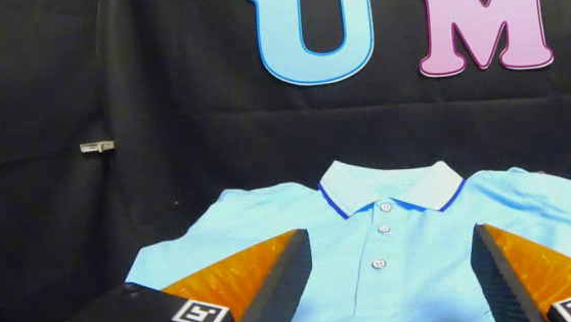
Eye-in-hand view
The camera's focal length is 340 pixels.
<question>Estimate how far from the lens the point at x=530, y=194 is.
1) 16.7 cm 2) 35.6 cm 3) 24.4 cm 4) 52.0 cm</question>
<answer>3) 24.4 cm</answer>
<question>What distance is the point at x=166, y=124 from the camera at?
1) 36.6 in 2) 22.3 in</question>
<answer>1) 36.6 in</answer>
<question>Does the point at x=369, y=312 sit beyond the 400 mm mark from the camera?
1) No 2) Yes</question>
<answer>1) No</answer>
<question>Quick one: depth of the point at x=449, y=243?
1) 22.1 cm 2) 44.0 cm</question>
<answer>1) 22.1 cm</answer>
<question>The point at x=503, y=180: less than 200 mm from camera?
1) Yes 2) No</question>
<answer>2) No</answer>
